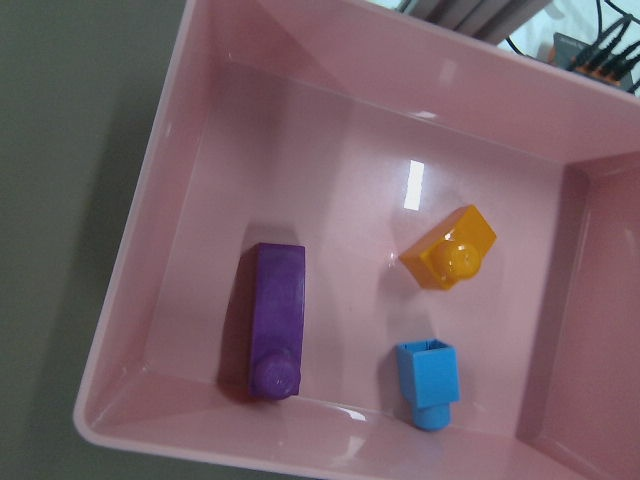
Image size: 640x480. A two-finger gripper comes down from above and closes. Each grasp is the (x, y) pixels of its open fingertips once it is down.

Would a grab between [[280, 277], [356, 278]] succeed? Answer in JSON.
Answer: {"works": false, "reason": "finger_hits_object"}

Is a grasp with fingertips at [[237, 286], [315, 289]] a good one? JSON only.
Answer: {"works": true}

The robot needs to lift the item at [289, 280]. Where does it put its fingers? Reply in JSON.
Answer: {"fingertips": [[234, 312], [316, 316]]}

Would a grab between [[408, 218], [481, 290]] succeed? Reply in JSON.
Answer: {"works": true}

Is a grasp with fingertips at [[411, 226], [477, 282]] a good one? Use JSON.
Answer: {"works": true}

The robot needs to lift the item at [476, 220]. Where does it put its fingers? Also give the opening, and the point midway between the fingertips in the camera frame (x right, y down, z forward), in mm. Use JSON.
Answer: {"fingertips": [[434, 217], [481, 276]], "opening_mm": 53, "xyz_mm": [96, 3, 323]}

